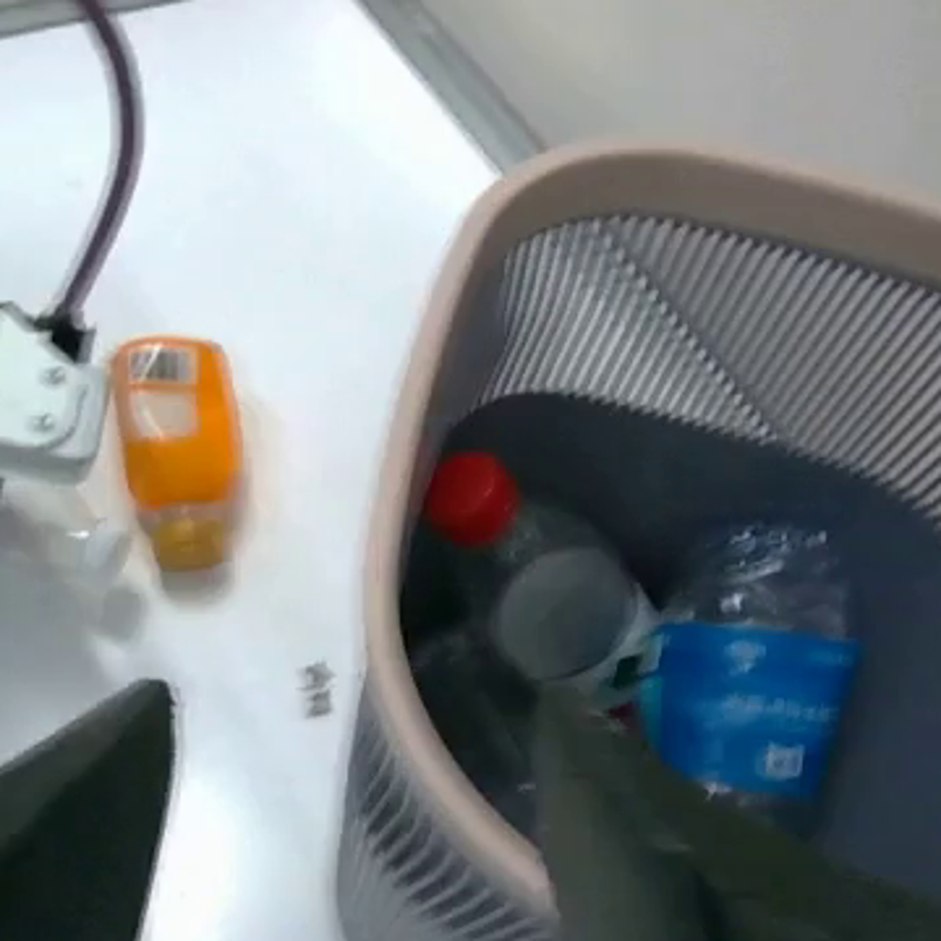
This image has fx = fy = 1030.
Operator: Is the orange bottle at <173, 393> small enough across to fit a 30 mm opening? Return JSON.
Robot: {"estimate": false}
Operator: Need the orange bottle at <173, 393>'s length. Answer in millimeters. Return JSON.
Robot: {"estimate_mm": 122}
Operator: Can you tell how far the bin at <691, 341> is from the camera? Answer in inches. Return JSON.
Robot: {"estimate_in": 14.3}
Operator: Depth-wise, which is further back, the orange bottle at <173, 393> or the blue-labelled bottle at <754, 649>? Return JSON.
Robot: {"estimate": "orange bottle"}
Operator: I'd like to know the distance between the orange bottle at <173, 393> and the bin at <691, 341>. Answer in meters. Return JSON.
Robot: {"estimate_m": 0.277}
